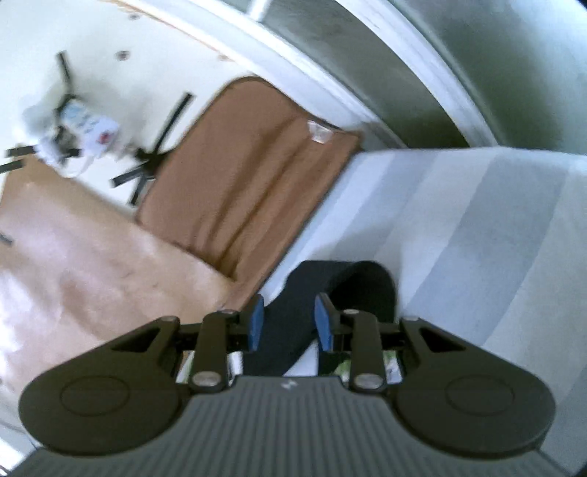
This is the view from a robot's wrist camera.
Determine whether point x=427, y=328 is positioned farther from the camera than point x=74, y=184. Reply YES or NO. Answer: NO
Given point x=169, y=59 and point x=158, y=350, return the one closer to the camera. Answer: Point x=158, y=350
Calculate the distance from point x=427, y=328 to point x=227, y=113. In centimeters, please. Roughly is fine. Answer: 51 centimeters
